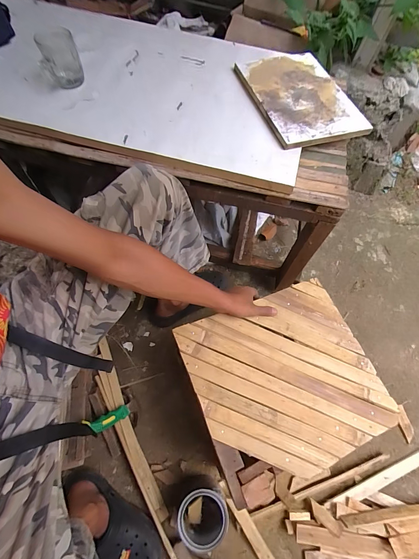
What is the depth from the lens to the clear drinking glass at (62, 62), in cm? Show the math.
Opposite edges: (51, 29), (71, 89)
Physical span across the view ≈ 14.2 cm
Span in the image = √((71 − 51)² + (89 − 29)²) = 63 px
Focal length ≈ 280 px
Depth = focal length × physical span ÷ span in the image = 280 × 14.2 ÷ 63 = 63.1 cm
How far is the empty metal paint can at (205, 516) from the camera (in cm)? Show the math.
Opposite edges: (207, 476), (198, 556)
Physical span across the view ≈ 19.0 cm
Span in the image = √((207 − 198)² + (556 − 476)²) = 81 px
Depth = focal length × physical span ÷ span in the image = 280 × 19.0 ÷ 81 = 65.7 cm
